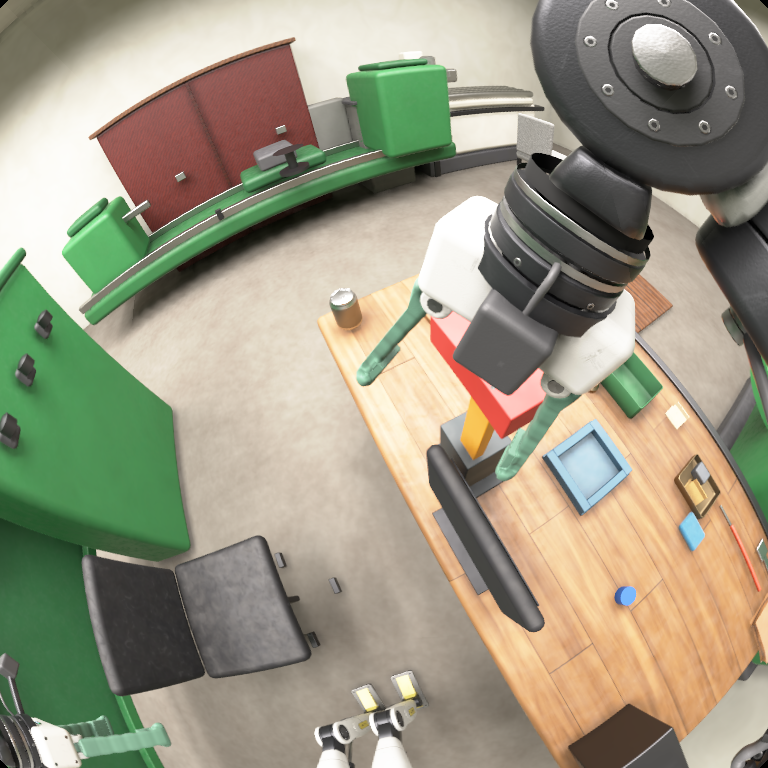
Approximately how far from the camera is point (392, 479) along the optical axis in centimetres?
160.0

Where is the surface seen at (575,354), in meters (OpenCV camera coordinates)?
(0.081, -0.012, 0.120)

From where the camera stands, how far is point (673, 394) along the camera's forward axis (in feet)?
2.357

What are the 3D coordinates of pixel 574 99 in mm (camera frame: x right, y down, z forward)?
(49, -73, 50)

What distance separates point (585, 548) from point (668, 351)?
6.636ft

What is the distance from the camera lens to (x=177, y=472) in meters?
1.747

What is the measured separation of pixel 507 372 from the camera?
0.123m

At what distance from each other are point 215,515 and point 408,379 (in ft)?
4.896

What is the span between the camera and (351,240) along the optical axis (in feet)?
9.108

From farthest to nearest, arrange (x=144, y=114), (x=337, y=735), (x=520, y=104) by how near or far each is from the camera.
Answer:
1. (x=520, y=104)
2. (x=144, y=114)
3. (x=337, y=735)

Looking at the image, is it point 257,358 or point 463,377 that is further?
point 257,358

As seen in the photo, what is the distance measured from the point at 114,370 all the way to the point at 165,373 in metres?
0.843

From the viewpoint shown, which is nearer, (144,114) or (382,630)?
(382,630)

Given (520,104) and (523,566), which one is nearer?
(523,566)

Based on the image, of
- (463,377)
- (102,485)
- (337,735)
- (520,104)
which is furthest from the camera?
(520,104)

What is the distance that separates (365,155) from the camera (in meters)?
2.460

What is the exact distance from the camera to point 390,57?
7.902 ft

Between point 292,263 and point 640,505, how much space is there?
116.27 inches

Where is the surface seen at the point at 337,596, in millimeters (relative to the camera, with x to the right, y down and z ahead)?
(-224, 1022, 1317)

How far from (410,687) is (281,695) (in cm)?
66.8

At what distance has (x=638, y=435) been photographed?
687 mm

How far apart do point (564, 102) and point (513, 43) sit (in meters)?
5.582

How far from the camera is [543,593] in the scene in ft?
1.804
